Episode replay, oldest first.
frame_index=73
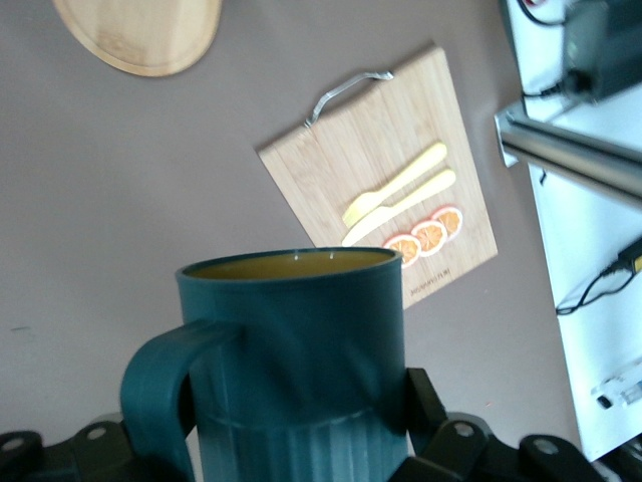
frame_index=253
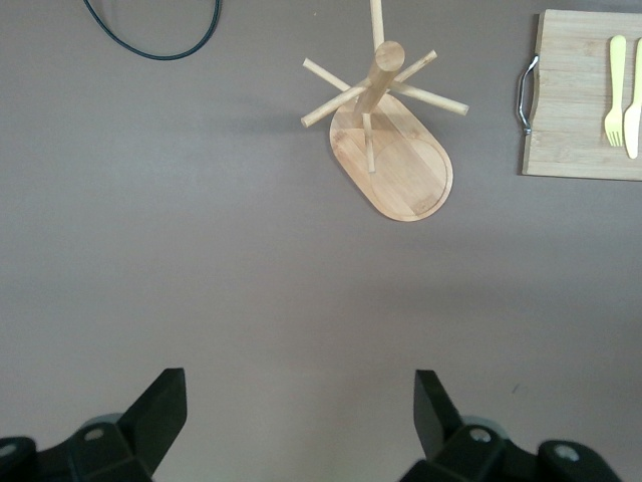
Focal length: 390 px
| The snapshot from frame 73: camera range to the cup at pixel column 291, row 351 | 0.101 m |
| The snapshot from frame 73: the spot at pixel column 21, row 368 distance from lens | 0.489 m |
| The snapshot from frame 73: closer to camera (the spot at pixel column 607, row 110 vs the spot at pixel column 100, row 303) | the spot at pixel column 100, row 303 |
